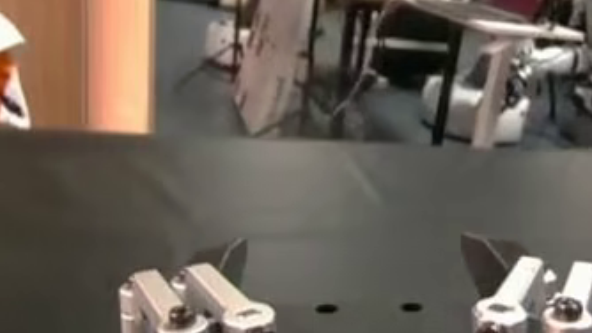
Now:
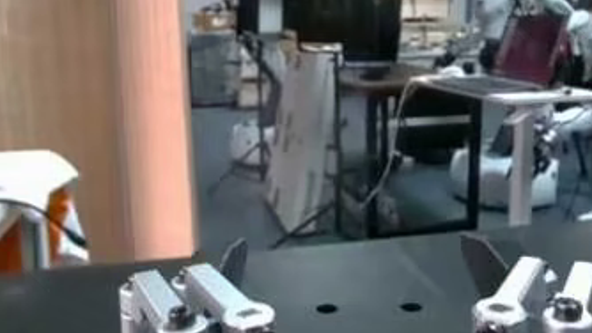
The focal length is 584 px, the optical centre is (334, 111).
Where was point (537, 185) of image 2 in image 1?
[505, 120]
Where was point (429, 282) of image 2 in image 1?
[372, 191]
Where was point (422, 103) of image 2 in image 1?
[403, 23]
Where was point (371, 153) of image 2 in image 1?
[344, 66]
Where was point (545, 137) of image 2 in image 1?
[520, 73]
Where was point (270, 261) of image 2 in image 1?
[203, 147]
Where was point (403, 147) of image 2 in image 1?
[378, 67]
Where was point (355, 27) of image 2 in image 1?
out of view
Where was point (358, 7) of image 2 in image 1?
out of view
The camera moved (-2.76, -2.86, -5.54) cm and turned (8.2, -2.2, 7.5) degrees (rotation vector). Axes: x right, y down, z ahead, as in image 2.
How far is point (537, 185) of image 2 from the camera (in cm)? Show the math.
Match in image 1: (505, 120)
Lens distortion: small
With the camera's turn undone = (505, 120) rotated by (-8.2, 2.2, -7.5) degrees = (537, 180)
Disparity in y = 180 - 185 = -5 px, too small to triangulate
Estimated depth ~ 298.9 cm
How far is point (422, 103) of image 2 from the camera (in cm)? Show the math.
Match in image 1: (403, 23)
Lens distortion: small
With the camera's turn undone = (403, 23) rotated by (-8.2, 2.2, -7.5) degrees = (418, 97)
Disparity in y = 97 - 103 = -6 px, too small to triangulate
Estimated depth ~ 408.4 cm
